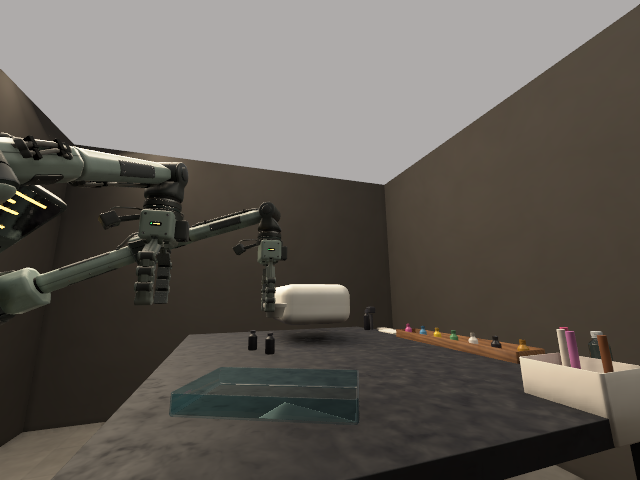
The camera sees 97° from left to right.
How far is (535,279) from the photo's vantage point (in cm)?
184.8

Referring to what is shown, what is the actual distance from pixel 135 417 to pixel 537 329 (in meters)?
2.19

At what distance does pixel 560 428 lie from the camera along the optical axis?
1.623ft

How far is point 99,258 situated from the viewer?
28.00 inches

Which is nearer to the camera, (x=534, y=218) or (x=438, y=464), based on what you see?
(x=438, y=464)

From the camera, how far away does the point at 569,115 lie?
5.614 feet

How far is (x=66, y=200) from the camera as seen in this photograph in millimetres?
2563

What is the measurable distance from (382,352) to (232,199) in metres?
2.40

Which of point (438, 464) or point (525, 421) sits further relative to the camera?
point (525, 421)

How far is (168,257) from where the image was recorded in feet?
1.83

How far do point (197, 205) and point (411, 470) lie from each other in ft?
9.73

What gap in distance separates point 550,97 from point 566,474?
2265 mm

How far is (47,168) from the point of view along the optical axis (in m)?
0.28

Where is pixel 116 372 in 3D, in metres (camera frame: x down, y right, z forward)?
(1.149, -1.764, 2.438)

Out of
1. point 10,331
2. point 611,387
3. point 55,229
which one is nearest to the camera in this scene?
point 611,387

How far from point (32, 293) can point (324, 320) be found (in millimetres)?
1120

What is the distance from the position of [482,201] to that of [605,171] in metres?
0.78

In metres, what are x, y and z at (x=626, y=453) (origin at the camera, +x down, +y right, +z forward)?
(1.060, 1.521, 1.396)

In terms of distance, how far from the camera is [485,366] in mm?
932

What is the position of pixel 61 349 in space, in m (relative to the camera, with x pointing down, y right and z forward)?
(0.915, -2.161, 2.350)

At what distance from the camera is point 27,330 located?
217.2 cm

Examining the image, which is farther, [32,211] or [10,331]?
[10,331]

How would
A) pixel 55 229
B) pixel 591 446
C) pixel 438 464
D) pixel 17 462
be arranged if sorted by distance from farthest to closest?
pixel 55 229, pixel 17 462, pixel 591 446, pixel 438 464
